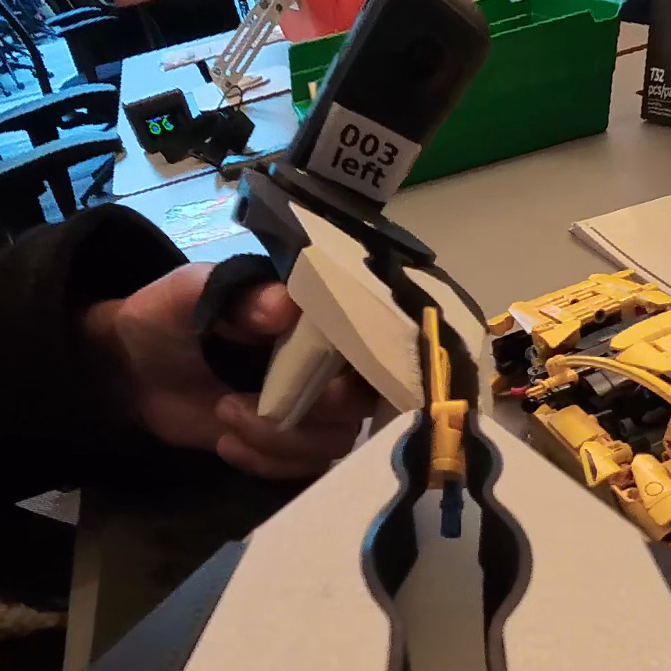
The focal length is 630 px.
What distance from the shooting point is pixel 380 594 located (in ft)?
0.27

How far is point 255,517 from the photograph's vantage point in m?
0.27

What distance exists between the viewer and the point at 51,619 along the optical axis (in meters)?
0.29

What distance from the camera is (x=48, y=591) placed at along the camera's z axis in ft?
1.01

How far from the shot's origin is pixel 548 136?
63.9cm

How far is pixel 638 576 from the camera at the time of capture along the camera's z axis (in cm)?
7.7

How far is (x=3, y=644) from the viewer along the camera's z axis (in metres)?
0.30

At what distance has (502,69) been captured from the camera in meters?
0.60
